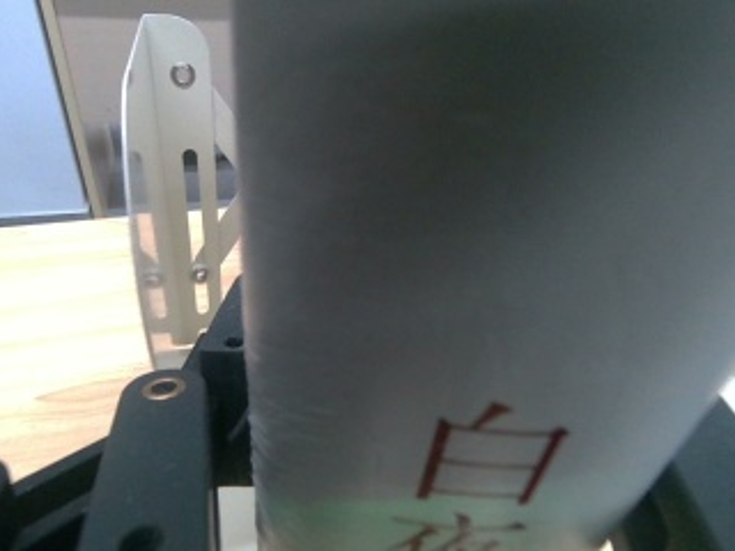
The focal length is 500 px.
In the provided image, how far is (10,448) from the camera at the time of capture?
0.214 m

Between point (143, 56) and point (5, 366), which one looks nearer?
point (143, 56)

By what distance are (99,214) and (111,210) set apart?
0.107 m

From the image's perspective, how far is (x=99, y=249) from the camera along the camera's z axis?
0.344 metres

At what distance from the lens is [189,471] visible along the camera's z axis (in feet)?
0.191

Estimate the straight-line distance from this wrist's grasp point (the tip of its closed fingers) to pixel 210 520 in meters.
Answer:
0.066

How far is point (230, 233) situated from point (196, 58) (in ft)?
0.274

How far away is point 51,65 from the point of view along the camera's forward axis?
1.133 m

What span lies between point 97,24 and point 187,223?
1.219m

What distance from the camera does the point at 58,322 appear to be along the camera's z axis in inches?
11.07

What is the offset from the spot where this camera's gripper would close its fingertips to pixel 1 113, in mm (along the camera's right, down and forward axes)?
(-888, -400, 1025)

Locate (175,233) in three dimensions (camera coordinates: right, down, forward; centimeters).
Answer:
(-9.1, -2.0, 22.9)

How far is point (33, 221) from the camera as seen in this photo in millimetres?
1309

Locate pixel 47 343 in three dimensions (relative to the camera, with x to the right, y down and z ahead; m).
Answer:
(-0.180, 0.038, 0.267)

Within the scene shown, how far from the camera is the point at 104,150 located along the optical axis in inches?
59.71

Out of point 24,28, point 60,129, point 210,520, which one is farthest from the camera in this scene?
point 60,129

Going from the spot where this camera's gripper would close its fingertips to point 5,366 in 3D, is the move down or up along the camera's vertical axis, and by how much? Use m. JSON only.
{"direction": "down", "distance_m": 0.041}

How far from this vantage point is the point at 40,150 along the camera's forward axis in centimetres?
122.4

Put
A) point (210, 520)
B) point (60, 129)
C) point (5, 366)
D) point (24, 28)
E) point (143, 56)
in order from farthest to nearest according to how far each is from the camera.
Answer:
point (60, 129) → point (24, 28) → point (5, 366) → point (143, 56) → point (210, 520)

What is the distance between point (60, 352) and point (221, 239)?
0.376ft

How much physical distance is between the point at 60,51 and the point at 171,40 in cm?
122.5

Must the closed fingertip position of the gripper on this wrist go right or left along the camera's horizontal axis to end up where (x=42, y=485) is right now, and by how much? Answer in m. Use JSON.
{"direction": "left", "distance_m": 0.045}

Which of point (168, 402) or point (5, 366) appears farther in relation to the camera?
point (5, 366)

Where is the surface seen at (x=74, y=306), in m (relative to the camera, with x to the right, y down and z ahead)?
(-0.180, 0.019, 0.294)

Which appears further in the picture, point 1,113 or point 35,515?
point 1,113

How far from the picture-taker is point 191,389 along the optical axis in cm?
7.4

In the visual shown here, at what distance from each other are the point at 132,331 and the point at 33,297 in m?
0.074
